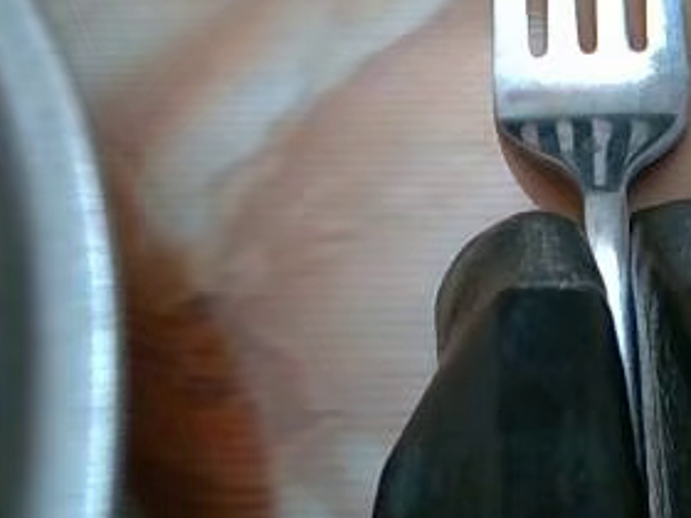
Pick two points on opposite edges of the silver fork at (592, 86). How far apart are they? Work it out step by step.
Actual size ≈ 2.4 cm
Endpoints: (494, 86), (689, 86)
Size in the image = 689 − 494 = 195 px
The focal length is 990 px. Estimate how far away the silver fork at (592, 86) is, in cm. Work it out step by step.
Distance from the camera = focal length × actual size / size in the image = 990 × 2.4 / 195 = 12.2 cm
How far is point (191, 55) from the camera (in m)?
0.128
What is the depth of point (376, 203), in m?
0.115
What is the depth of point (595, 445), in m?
0.064
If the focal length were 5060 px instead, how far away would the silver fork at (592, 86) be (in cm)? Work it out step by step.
Distance from the camera = focal length × actual size / size in the image = 5060 × 2.4 / 195 = 62.3 cm
